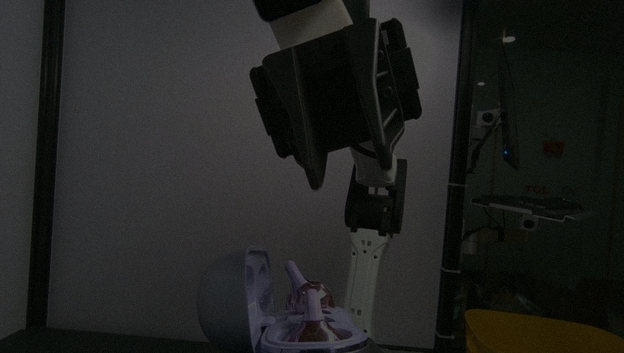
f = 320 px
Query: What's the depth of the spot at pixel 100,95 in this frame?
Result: 80.0 centimeters
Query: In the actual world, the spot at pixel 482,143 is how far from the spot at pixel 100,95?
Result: 93.6 centimeters
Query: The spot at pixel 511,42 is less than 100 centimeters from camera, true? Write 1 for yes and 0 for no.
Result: 0
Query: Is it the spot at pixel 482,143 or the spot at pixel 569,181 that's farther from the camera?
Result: the spot at pixel 569,181
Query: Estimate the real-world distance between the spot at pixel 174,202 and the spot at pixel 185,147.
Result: 14.1 centimeters
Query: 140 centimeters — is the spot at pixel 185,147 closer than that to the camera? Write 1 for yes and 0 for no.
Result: 1
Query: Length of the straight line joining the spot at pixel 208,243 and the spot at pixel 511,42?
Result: 273.7 centimeters
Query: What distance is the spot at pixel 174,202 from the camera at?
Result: 79.7 centimeters
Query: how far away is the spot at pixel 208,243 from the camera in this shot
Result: 79.5 centimeters
